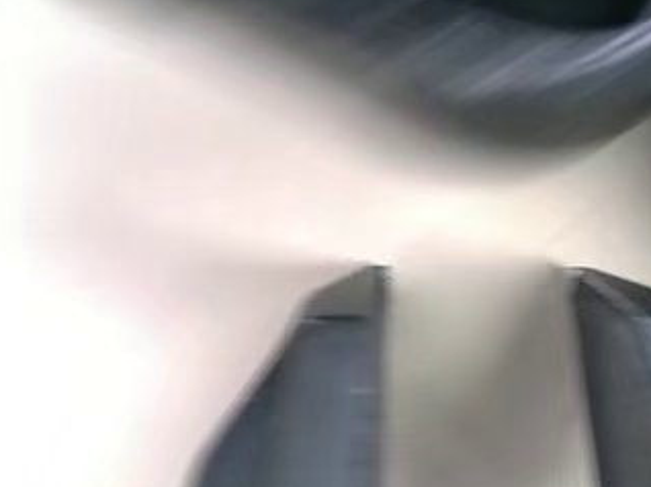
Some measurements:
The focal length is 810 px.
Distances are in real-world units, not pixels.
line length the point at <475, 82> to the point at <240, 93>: 3.3 cm.
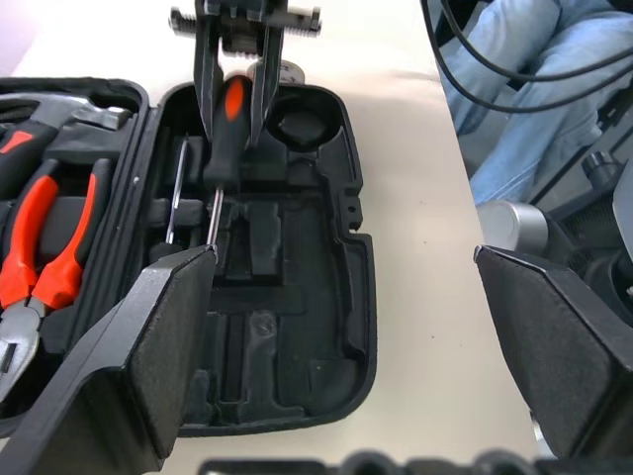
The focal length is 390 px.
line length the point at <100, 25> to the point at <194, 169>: 24.4 cm.
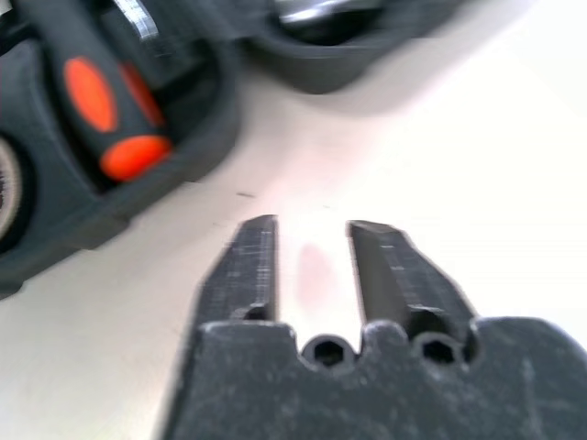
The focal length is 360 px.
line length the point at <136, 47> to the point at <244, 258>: 11.2 cm.
